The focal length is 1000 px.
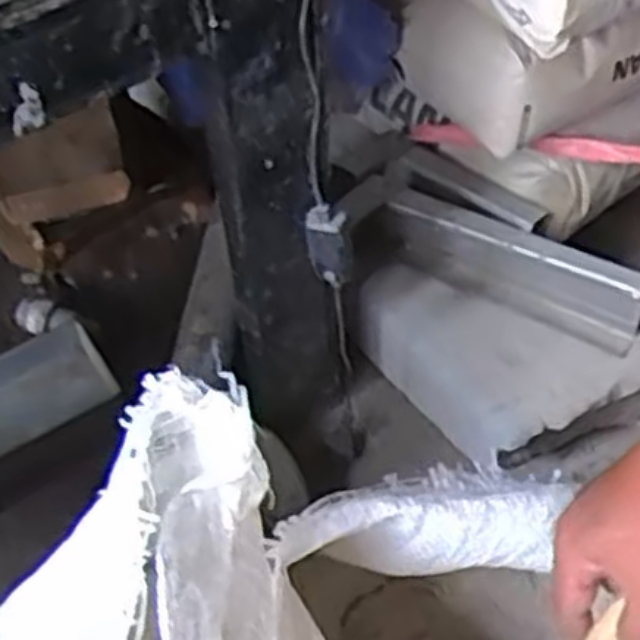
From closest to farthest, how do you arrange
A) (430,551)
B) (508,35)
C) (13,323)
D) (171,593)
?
(171,593) < (430,551) < (508,35) < (13,323)

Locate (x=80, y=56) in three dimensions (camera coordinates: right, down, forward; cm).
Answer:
(-13.7, -15.1, 58.8)

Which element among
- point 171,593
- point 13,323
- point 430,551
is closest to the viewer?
point 171,593

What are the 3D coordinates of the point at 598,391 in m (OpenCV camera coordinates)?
(0.255, 0.065, 0.906)

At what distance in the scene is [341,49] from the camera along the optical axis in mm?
1000

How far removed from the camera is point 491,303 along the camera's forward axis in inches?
38.67

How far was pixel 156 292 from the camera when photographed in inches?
39.97

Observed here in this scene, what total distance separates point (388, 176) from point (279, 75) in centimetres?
33.5

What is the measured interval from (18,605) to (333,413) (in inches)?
20.13

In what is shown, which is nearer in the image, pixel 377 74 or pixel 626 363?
pixel 626 363

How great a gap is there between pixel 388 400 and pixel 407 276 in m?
0.135

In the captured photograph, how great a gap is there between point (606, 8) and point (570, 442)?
1.344 feet

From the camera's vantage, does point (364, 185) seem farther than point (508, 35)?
Yes

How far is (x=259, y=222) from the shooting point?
77.5cm

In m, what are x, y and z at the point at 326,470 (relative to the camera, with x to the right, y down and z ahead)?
(0.007, 0.149, 0.993)

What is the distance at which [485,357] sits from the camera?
94.2cm

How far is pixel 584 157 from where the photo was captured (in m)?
0.971

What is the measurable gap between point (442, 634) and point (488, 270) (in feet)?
1.482

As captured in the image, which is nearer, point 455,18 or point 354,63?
point 455,18

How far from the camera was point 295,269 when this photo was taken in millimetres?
844

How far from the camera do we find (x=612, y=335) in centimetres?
94.3

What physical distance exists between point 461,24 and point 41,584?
583 millimetres

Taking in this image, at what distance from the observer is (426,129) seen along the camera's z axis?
3.379ft
